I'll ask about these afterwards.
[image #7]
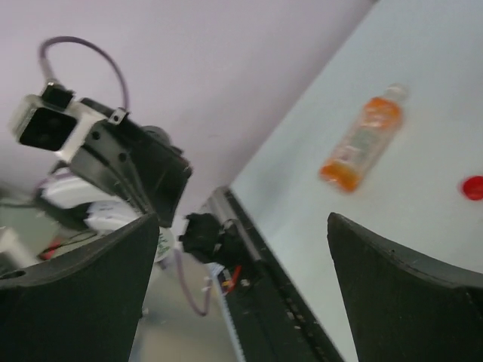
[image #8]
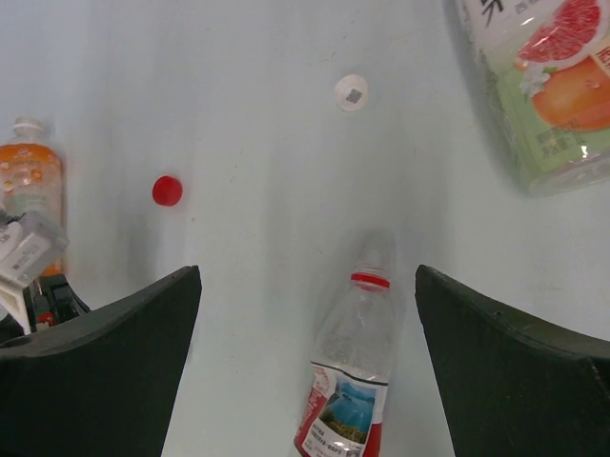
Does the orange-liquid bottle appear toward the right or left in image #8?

Left

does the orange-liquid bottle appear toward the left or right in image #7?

Right

